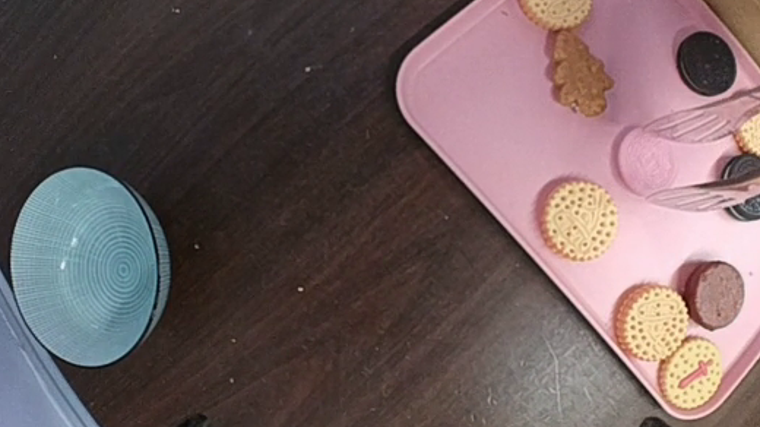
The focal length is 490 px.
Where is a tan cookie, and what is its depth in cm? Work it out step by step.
Pixel: (579, 212)
Edges: (579, 182), (579, 261)
Apparent span = 261 - 182 = 79 px
True span: about 4.6 cm
Depth = focal length * true span / apparent span = 490 * 4.6 / 79 = 28.5 cm
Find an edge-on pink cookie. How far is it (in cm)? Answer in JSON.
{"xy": [645, 157], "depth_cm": 29.1}
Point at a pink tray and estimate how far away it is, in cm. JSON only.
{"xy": [472, 87], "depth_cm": 29.2}
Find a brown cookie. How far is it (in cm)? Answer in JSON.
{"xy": [713, 296], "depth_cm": 26.9}
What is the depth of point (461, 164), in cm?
28.8
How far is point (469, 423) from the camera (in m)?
0.278
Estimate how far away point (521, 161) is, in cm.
28.9
